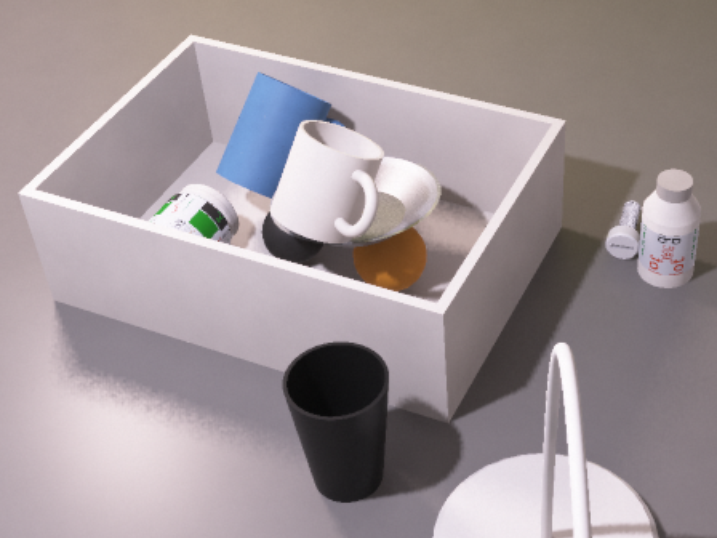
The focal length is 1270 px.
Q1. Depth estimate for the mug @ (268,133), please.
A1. 1126 mm

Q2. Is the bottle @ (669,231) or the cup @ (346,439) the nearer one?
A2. the cup

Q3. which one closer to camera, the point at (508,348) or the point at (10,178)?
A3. the point at (508,348)

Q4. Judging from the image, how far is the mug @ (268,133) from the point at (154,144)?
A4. 141 mm

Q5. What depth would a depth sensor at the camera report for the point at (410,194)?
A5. 1108 mm

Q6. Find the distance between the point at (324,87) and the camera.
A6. 1187 mm

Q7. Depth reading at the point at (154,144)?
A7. 1213 mm

